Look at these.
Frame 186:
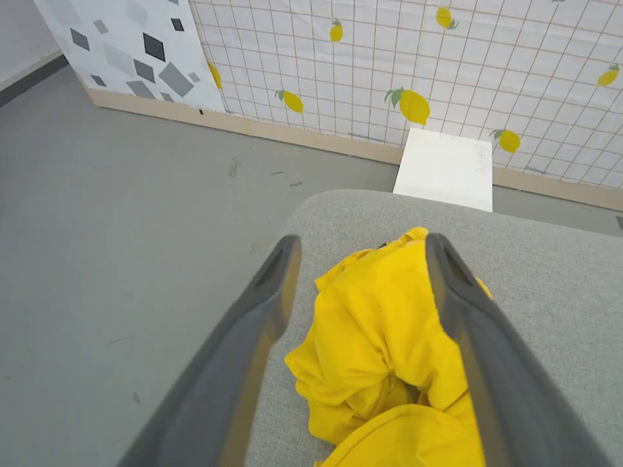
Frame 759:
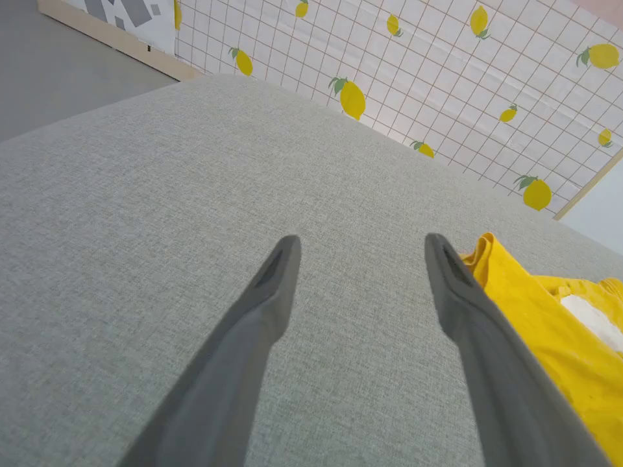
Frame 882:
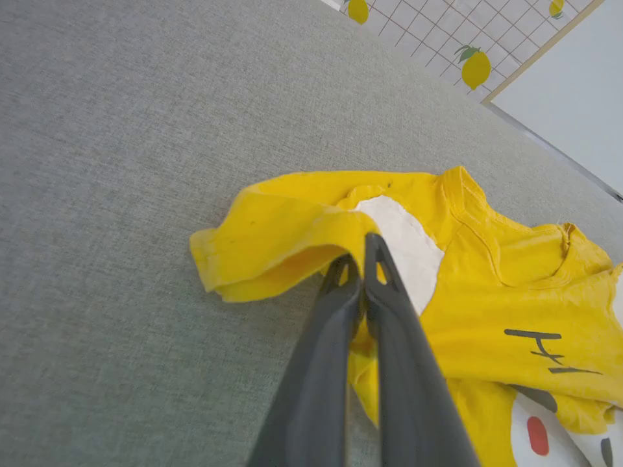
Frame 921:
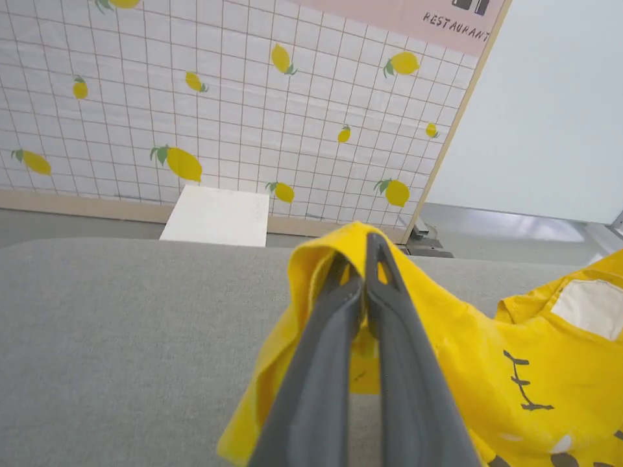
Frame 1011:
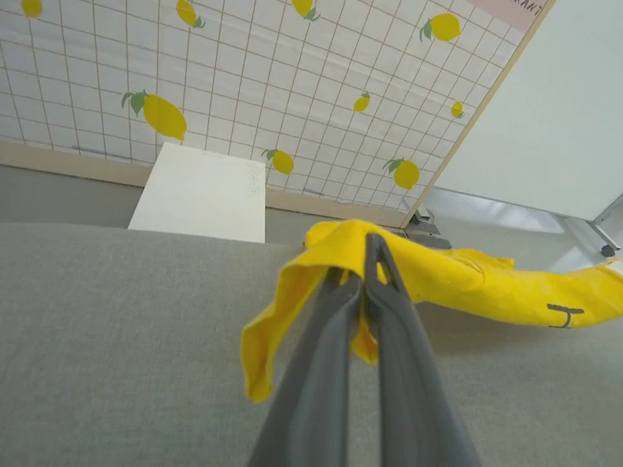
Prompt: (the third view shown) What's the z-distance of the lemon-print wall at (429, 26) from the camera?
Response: About 0.695 metres.

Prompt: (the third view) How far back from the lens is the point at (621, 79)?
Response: Somewhere near 0.818 metres.

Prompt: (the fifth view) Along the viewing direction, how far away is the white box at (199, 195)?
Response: The white box at (199, 195) sits about 0.640 metres away.

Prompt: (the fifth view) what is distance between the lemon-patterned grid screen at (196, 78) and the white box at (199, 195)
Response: Just about 0.223 metres.

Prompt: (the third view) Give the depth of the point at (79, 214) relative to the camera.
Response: Its depth is about 0.140 metres.

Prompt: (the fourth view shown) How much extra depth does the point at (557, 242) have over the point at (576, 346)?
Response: Around 1.023 metres deeper.

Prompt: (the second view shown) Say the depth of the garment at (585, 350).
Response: Estimated at 0.188 metres.

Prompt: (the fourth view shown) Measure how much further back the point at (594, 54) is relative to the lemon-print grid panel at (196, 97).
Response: The point at (594, 54) sits 0.128 metres further back.

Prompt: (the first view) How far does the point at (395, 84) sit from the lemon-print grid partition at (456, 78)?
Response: Around 0.145 metres.

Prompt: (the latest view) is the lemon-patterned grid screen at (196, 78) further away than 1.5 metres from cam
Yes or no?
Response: no

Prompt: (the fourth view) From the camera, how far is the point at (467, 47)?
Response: Close to 0.686 metres.

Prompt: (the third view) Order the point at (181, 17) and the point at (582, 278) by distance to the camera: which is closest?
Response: Pretty sure it's the point at (181, 17).

